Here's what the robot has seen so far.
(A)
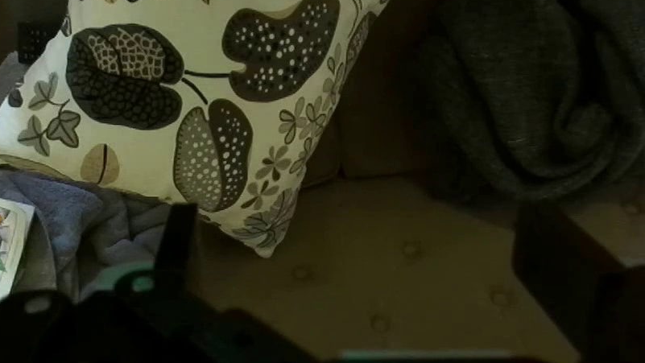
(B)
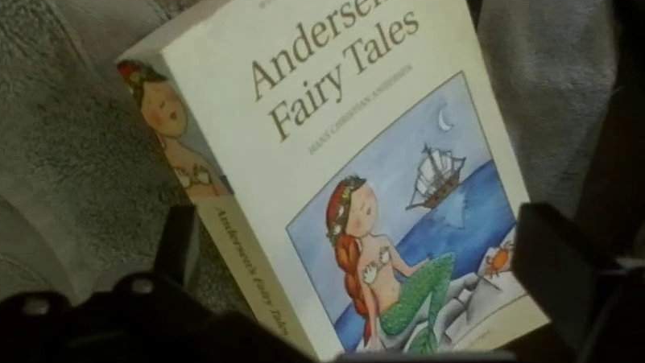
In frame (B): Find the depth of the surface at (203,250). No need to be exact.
Roughly 8 inches.
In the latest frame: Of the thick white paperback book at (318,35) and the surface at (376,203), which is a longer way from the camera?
The surface at (376,203).
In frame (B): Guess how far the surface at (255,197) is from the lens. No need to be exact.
Roughly 7 inches.
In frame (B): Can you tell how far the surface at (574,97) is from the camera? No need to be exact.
Roughly 15 inches.
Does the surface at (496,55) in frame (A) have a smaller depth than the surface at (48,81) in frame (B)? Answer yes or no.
No.
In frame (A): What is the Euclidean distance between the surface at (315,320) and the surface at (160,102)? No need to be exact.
Roughly 14 inches.
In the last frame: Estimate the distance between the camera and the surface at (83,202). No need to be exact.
Roughly 8 inches.
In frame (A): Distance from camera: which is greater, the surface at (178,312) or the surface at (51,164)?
The surface at (51,164).
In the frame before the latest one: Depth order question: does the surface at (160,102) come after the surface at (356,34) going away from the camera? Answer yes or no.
No.
